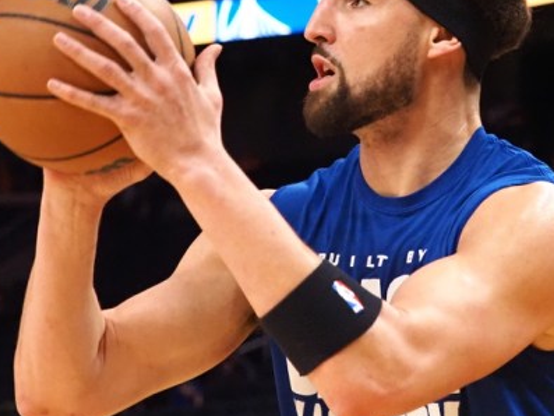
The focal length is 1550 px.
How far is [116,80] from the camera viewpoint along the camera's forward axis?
2.16 meters

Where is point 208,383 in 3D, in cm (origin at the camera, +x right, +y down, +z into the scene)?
(-76, 194, 1719)

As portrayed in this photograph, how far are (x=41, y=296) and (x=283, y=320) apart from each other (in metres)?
0.59

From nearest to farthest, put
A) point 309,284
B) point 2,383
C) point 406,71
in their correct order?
point 309,284 < point 406,71 < point 2,383

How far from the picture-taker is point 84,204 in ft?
8.52

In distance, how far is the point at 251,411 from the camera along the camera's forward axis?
1523 cm

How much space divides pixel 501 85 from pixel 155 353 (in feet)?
69.4

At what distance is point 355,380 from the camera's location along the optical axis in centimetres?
223

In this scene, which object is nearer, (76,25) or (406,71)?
(76,25)

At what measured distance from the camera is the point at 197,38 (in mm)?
20165

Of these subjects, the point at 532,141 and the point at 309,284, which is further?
the point at 532,141

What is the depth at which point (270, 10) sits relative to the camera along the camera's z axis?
20.0m

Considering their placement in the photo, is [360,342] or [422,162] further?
[422,162]

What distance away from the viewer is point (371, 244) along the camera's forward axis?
8.89 feet

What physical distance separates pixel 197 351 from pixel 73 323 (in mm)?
325

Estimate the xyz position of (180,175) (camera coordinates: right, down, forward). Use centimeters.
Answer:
(-14, -5, 219)

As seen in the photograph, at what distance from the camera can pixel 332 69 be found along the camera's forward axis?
2704mm

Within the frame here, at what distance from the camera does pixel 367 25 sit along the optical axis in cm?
269

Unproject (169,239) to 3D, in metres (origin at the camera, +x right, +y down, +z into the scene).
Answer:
(-1.50, 0.44, 21.60)

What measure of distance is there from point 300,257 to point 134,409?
47.5 feet

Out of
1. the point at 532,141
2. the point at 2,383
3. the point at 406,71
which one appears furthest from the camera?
the point at 532,141

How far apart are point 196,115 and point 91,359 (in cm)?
69

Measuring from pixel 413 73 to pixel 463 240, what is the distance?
1.19ft
